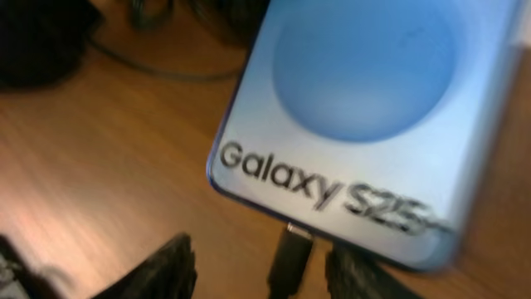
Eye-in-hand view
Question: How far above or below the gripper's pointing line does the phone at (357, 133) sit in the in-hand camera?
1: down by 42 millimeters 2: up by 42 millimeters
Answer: 2

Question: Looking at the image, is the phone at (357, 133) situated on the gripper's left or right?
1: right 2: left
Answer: 1

